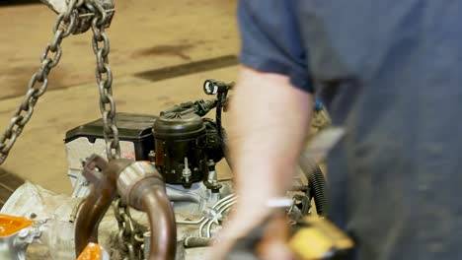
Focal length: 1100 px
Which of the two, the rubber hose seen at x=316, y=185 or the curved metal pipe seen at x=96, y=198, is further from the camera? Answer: rubber hose
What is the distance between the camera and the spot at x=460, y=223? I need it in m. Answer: 1.62
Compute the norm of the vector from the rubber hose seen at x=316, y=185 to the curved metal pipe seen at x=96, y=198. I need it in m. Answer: 1.04
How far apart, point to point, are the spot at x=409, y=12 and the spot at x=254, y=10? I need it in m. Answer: 0.27
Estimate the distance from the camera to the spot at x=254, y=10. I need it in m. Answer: 1.76
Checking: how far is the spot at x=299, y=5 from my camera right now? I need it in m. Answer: 1.71
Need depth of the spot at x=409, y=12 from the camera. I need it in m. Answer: 1.61
